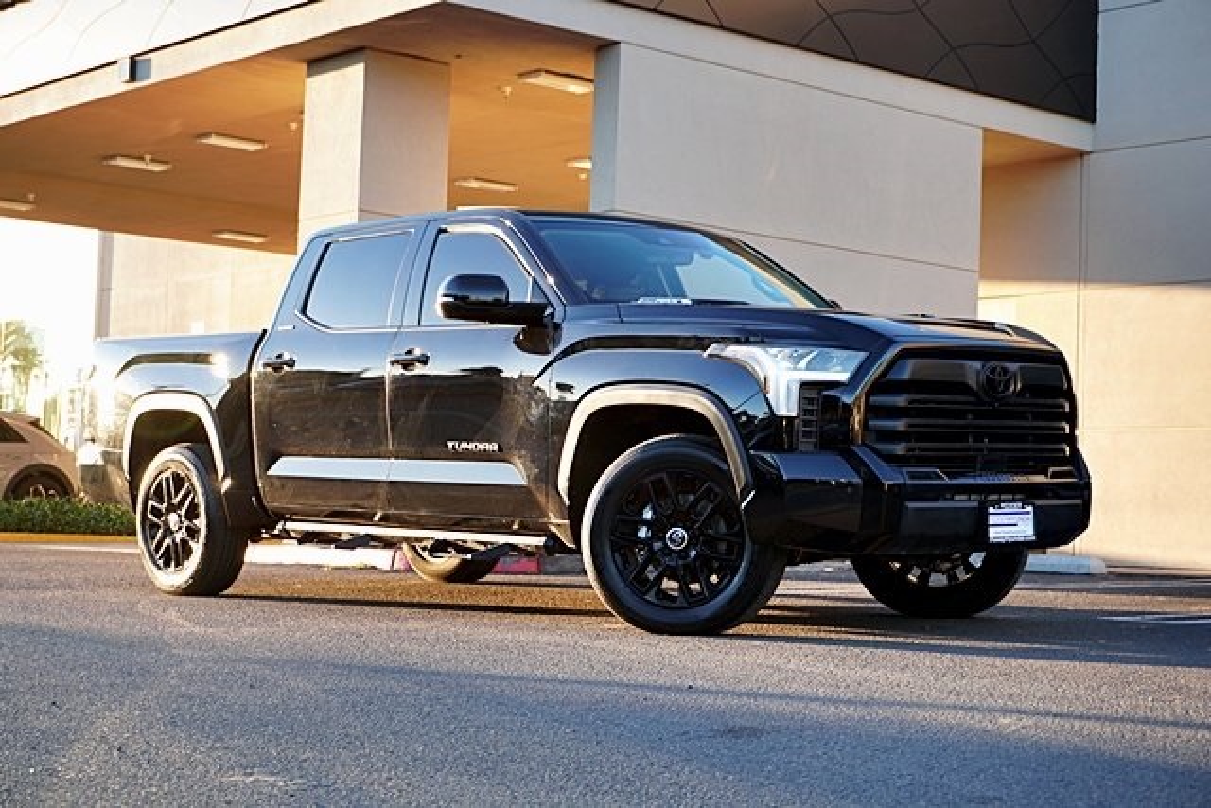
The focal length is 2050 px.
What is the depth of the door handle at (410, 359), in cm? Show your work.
Opposite edges: (390, 364), (429, 355)
Actual span ≈ 18.9 cm
Span in the image = √((429 - 390)² + (364 - 355)²) = 40 px
Distance = focal length · actual span / span in the image = 2050 · 18.9 / 40 = 968.6 cm
